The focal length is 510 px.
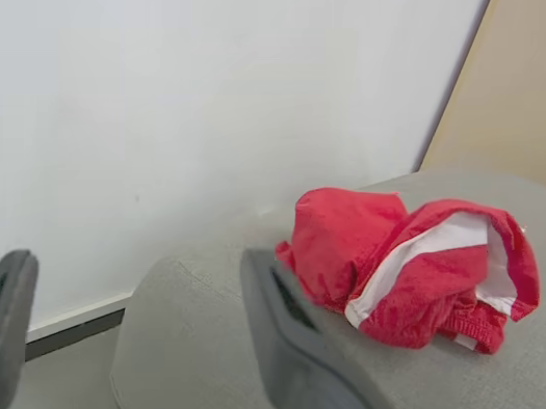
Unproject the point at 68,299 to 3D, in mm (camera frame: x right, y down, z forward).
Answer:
(-339, 162, 805)

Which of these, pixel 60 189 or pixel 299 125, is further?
pixel 299 125

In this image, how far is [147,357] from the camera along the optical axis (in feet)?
1.970

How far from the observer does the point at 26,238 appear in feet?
2.240

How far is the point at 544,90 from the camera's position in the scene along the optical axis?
144.0 centimetres

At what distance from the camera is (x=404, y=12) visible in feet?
4.347

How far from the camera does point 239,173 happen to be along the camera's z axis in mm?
1071

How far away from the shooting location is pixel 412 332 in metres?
0.487

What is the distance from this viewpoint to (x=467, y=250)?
503 millimetres

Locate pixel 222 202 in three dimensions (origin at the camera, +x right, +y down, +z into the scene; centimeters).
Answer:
(-10.3, -0.3, 106.0)

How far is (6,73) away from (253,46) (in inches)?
18.66

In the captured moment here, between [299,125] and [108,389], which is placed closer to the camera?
[108,389]

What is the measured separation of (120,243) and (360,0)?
2.336 ft

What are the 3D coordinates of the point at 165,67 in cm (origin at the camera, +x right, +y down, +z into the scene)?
(-16.2, -21.3, 78.5)

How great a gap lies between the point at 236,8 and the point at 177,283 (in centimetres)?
48.9

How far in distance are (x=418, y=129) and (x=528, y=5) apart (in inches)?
17.29

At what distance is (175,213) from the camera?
952 mm

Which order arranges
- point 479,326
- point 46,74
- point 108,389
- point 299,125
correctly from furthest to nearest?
1. point 299,125
2. point 108,389
3. point 46,74
4. point 479,326

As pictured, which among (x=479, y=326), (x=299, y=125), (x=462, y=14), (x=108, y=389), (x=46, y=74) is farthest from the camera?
(x=462, y=14)

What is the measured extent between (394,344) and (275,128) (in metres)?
0.684

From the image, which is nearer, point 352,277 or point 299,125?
point 352,277

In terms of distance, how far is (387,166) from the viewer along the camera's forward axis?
169.0 centimetres

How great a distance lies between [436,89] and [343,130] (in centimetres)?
50.3
